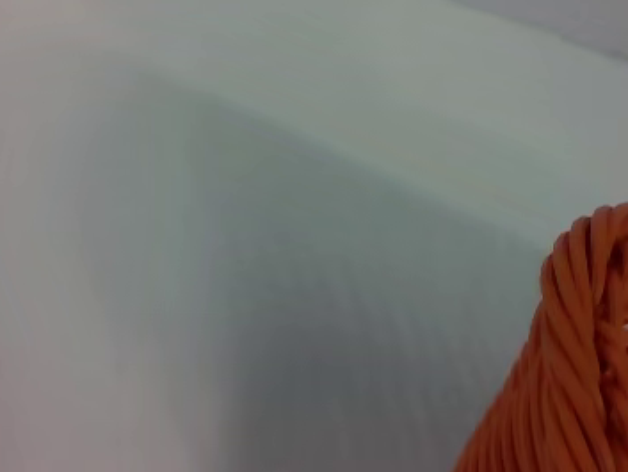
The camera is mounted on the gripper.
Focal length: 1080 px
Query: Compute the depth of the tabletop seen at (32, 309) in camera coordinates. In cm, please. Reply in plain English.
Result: Along the camera's viewing axis, the tabletop seen at (32, 309) is 27.2 cm out.
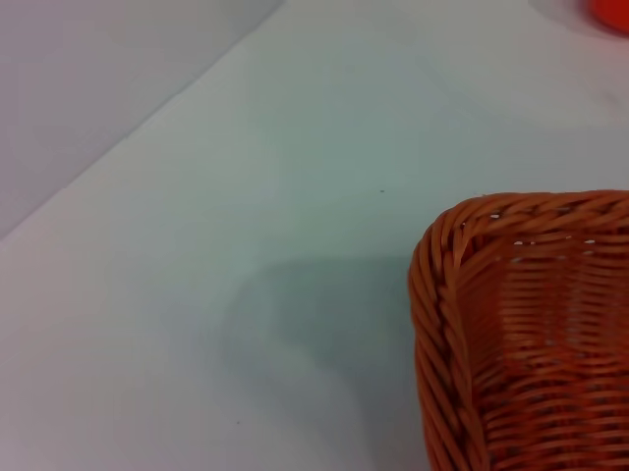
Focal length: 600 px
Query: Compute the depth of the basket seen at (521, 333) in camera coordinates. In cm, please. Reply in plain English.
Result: Along the camera's viewing axis, the basket seen at (521, 333) is 25.2 cm out.
